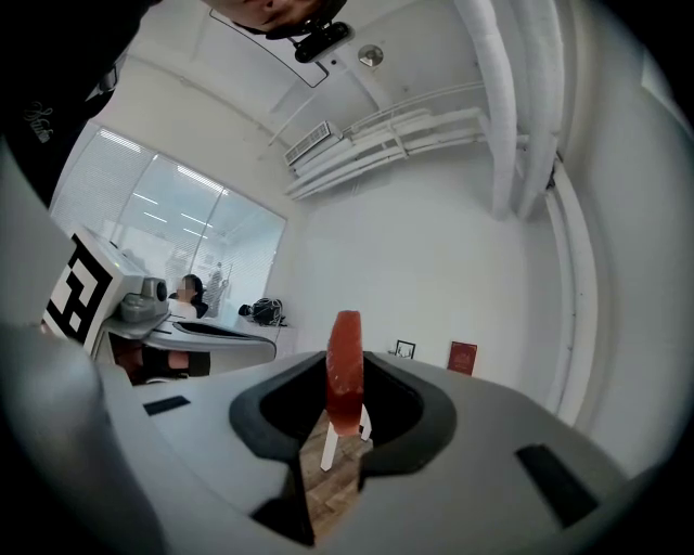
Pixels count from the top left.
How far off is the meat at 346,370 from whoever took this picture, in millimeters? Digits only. 85
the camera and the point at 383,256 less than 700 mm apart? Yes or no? No.
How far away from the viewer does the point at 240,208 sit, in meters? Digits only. 1.998
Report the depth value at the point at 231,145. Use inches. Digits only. 67.3
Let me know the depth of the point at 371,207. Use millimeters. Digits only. 1802
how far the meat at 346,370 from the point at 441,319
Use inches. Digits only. 48.4
